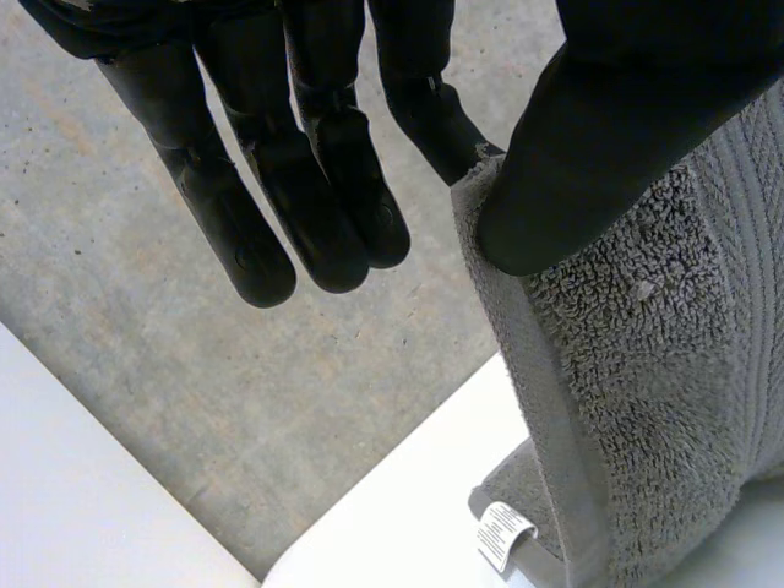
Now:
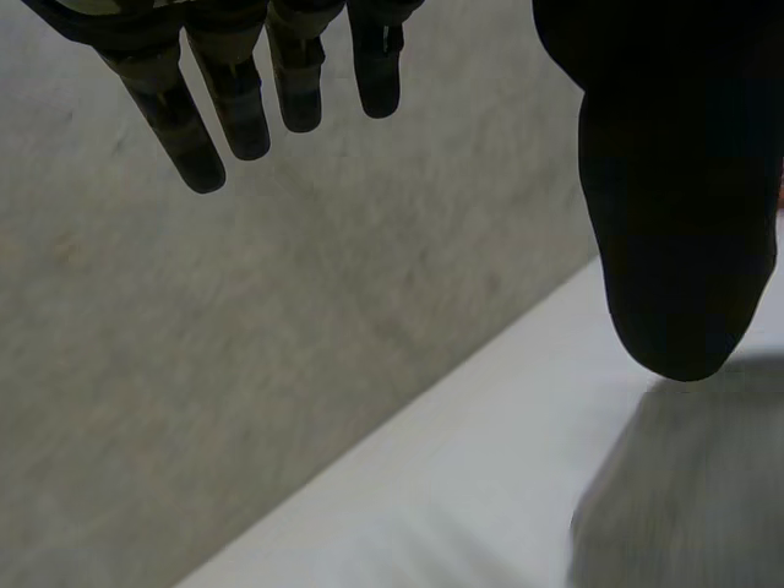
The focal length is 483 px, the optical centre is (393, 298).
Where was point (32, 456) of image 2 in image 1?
[235, 370]
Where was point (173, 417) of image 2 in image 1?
[341, 328]
